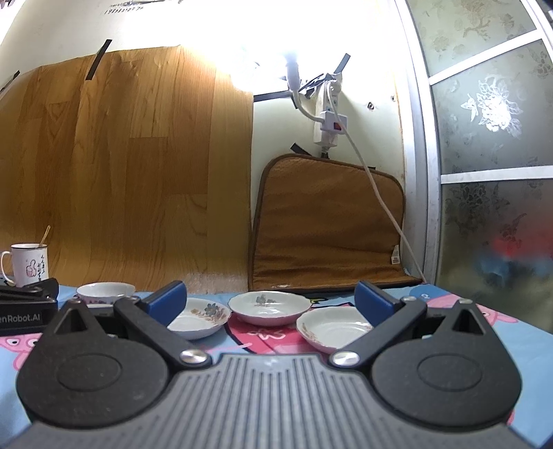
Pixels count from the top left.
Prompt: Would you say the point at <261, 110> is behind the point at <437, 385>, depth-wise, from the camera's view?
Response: yes

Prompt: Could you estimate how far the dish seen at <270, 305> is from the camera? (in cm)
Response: 39.1 centimetres

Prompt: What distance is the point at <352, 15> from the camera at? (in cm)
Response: 59.3 centimetres

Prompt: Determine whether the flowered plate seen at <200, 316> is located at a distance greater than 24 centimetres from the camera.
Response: yes

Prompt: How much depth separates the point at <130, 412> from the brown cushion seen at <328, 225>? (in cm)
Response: 52.5 centimetres

